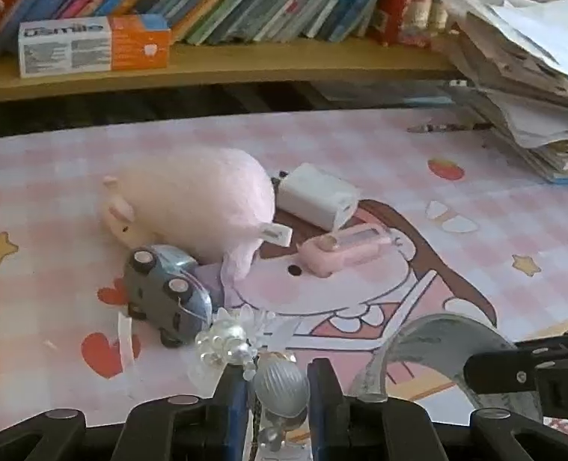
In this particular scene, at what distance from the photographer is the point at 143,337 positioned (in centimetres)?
31.5

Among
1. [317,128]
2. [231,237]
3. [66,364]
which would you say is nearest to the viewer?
[66,364]

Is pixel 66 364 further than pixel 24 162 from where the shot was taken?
No

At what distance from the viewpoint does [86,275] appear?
347 mm

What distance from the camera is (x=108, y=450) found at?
8.5cm

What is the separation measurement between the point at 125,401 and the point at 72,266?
114 millimetres

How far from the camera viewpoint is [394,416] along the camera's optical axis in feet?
0.299

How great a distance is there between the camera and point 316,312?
13.94 inches

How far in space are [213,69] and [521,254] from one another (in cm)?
34.0

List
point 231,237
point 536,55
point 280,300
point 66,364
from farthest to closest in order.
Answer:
1. point 536,55
2. point 280,300
3. point 231,237
4. point 66,364

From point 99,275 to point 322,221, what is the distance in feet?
0.543

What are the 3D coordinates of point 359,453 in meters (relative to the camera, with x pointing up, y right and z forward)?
(-0.039, 0.013, 0.092)

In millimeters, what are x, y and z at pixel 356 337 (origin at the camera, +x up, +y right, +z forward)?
(-66, 45, 342)

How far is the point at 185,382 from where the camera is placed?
11.62 inches

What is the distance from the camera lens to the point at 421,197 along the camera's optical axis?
0.478 m

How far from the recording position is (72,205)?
399 mm

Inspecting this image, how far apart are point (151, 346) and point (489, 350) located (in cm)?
18.5

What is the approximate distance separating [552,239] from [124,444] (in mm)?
466

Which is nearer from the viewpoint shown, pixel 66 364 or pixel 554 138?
pixel 66 364

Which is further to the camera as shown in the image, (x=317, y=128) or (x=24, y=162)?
(x=317, y=128)

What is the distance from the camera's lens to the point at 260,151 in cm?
50.1

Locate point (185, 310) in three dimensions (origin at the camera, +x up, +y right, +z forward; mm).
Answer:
(-43, -53, 294)

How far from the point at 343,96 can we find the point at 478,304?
18.47 inches
